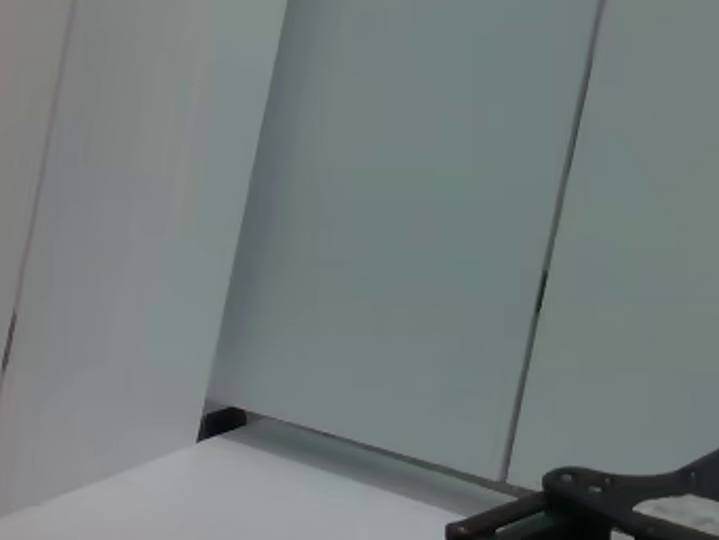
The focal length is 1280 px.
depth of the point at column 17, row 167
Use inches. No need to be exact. 39 inches
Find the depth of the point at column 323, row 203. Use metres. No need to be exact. 1.40 metres
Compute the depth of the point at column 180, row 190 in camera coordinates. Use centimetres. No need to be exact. 124 centimetres
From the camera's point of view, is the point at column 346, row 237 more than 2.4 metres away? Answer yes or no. no
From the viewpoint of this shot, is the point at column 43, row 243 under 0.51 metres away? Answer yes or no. no
